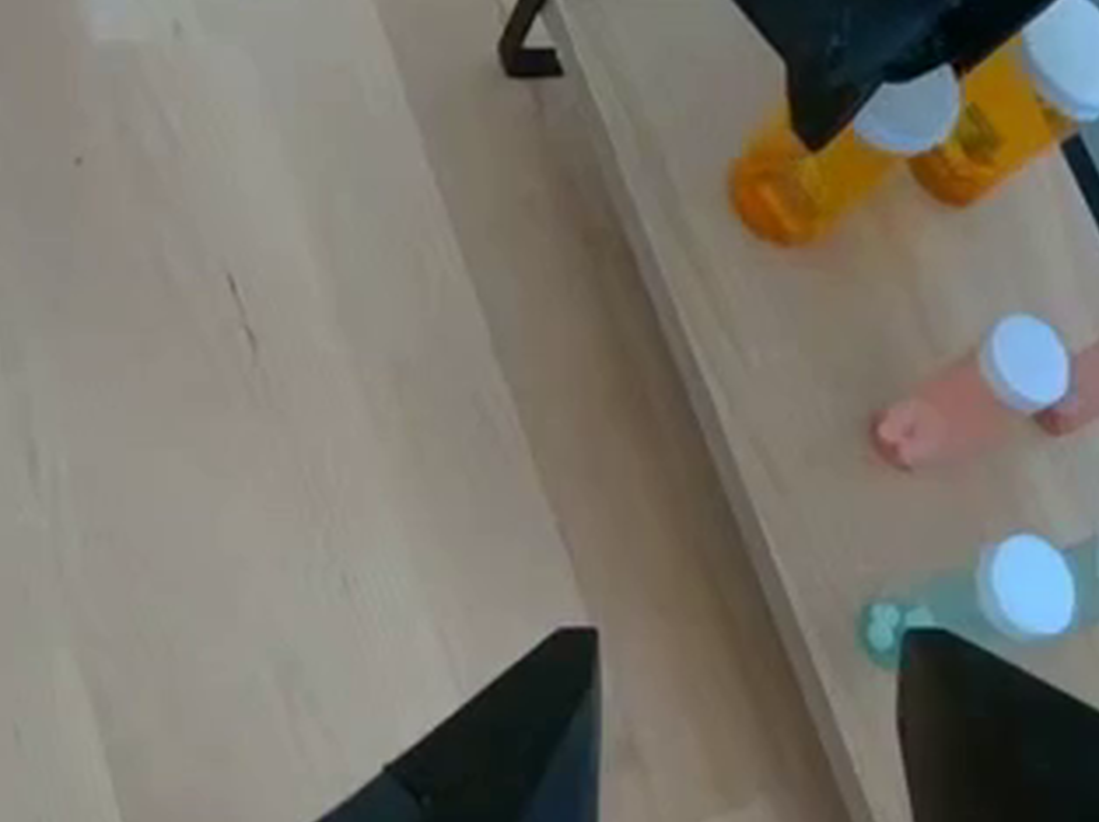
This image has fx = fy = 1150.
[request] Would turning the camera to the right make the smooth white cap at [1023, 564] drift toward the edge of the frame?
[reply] no
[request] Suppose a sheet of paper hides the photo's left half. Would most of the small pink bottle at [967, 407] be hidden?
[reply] no
